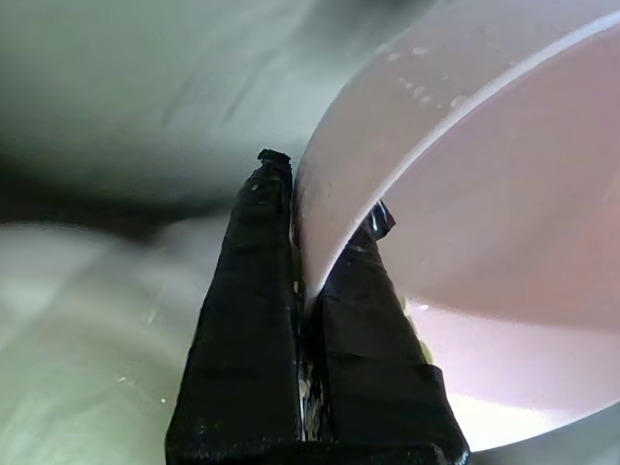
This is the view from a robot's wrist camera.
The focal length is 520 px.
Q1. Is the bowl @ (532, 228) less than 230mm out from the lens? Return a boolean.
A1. True

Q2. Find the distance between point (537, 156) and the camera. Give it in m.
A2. Approximately 0.160m

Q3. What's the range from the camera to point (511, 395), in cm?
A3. Approximately 17.2cm

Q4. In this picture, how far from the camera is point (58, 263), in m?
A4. Approximately 0.209m

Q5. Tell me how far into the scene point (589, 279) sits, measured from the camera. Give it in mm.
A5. Approximately 176mm

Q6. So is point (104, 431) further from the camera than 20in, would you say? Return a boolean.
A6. False

